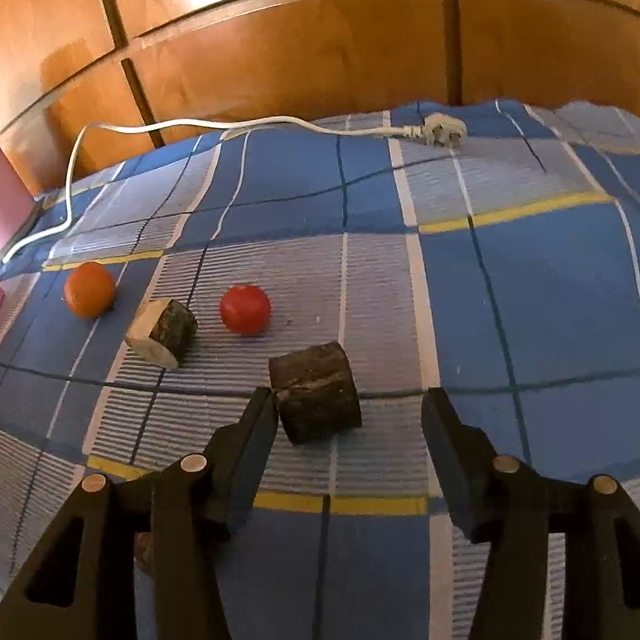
- Would moving the gripper leftward in the image take it from the orange fruit seen at [91, 285] toward the red ball-shaped fruit seen at [243, 305]?
= no
- Which way would you flick the orange fruit seen at [91, 285], right or left from the camera's view, to shrink its gap to the dark bark-covered wood chunk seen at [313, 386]?
= right
